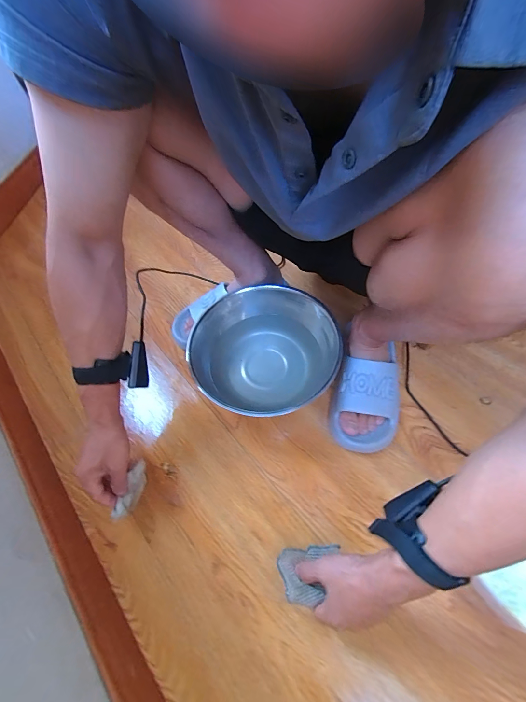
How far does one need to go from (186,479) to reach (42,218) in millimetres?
927

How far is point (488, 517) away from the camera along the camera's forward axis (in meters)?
0.227

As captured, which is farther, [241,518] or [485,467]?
[241,518]

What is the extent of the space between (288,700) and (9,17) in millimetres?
678

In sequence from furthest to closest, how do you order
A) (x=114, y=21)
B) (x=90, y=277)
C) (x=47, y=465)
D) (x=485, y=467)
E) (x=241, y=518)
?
(x=47, y=465) → (x=241, y=518) → (x=90, y=277) → (x=485, y=467) → (x=114, y=21)

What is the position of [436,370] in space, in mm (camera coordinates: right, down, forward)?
(323, 36, 562)

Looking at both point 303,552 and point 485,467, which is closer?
point 485,467

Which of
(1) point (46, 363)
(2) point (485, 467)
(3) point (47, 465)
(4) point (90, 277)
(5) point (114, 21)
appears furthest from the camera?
(1) point (46, 363)

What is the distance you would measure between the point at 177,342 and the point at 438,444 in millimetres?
514

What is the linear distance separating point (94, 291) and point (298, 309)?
338 mm

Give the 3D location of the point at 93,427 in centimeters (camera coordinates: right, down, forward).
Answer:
(-22.8, 10.2, 40.5)

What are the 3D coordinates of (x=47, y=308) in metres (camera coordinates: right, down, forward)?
(-0.519, -0.102, 0.725)

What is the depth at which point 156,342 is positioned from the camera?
63.3 centimetres

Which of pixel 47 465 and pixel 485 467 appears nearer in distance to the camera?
pixel 485 467

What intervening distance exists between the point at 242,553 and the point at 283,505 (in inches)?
3.47

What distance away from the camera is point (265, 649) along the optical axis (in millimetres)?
385

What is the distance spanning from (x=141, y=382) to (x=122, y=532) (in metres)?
0.233

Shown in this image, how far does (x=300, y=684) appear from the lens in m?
0.367

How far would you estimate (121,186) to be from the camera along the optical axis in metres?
0.311

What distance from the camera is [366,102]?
0.170 m

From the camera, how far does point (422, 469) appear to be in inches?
18.97

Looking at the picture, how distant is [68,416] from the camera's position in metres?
0.570

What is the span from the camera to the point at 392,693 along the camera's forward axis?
0.354m
